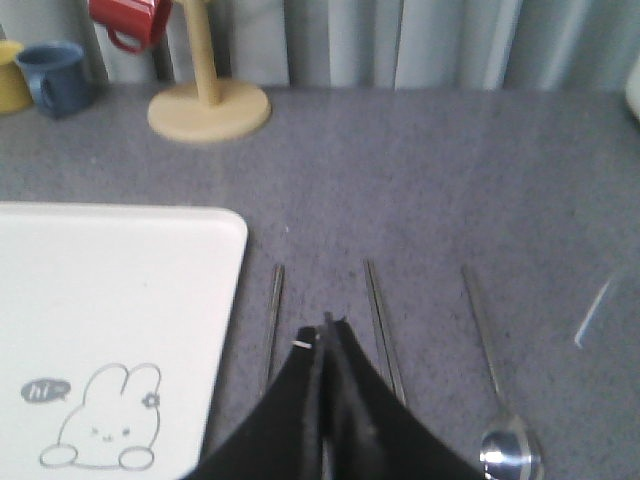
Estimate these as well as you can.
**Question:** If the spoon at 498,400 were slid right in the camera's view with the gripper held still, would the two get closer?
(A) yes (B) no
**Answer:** B

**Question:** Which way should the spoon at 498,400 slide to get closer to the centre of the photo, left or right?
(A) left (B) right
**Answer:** A

